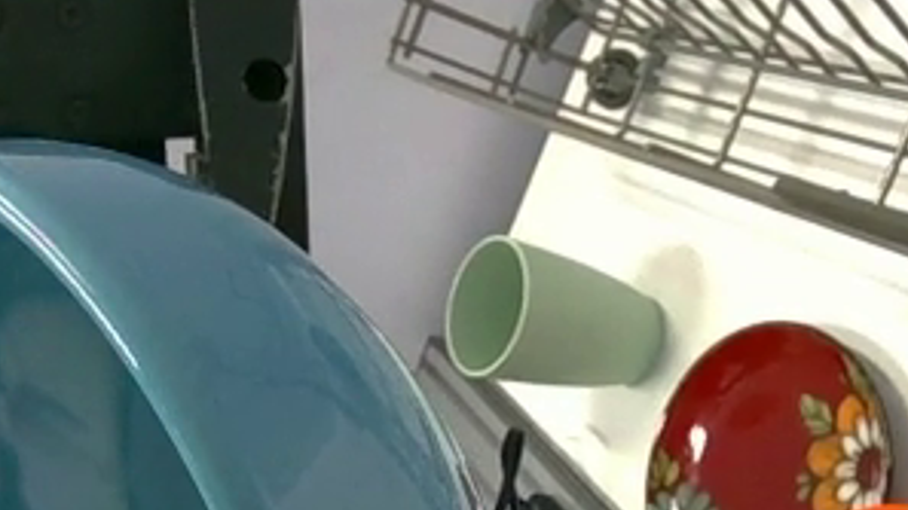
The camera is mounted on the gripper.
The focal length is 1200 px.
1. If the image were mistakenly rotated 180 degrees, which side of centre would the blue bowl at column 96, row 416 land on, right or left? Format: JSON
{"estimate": "right"}
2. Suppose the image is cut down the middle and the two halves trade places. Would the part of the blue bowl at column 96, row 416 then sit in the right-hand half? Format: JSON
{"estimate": "yes"}
